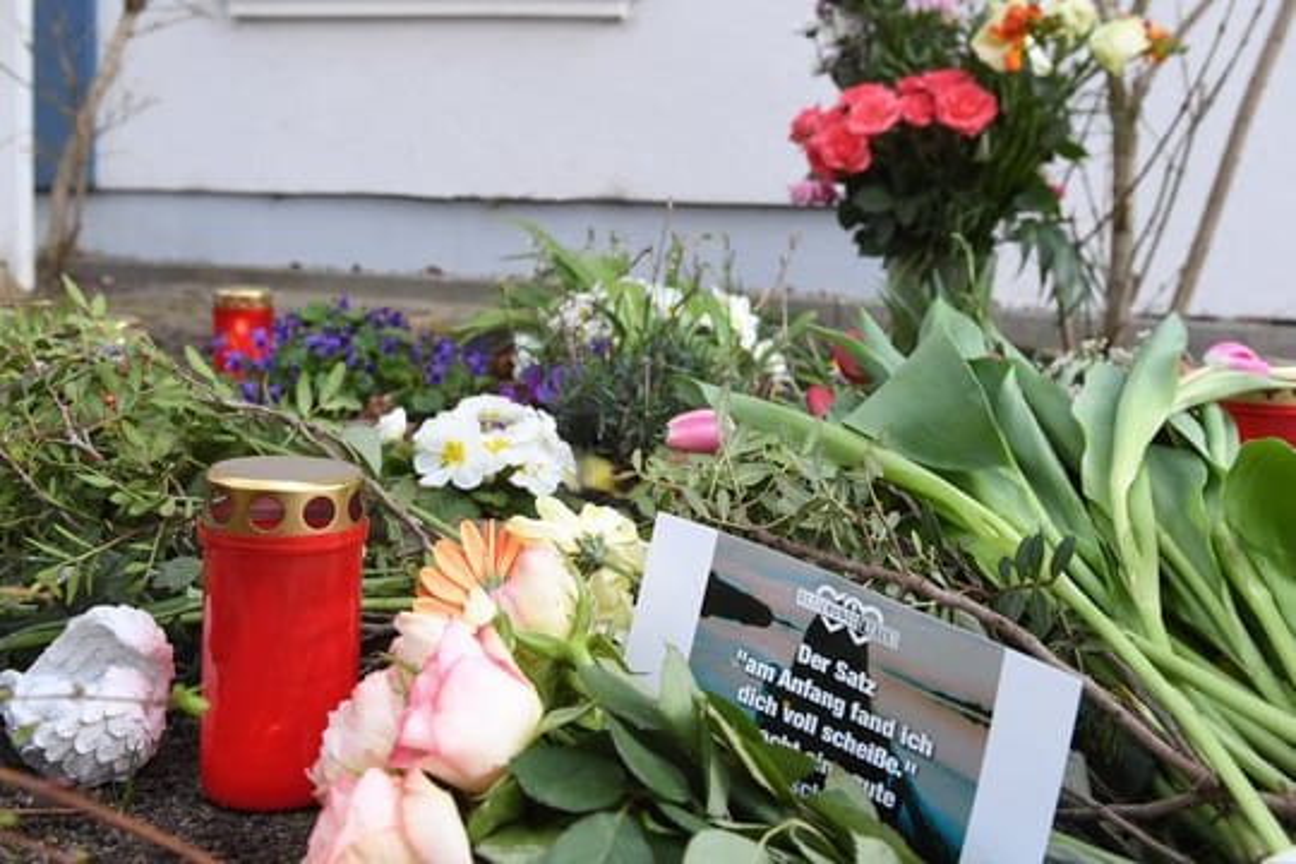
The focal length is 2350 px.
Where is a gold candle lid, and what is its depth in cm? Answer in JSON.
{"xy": [282, 498], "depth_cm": 92.8}
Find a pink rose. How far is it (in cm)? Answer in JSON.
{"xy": [466, 711], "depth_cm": 79.5}
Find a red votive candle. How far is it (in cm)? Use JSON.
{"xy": [277, 622], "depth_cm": 94.6}
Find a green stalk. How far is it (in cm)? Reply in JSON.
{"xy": [1179, 714], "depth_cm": 83.1}
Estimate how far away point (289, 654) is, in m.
0.950
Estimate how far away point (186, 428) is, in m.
1.166
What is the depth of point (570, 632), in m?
0.854
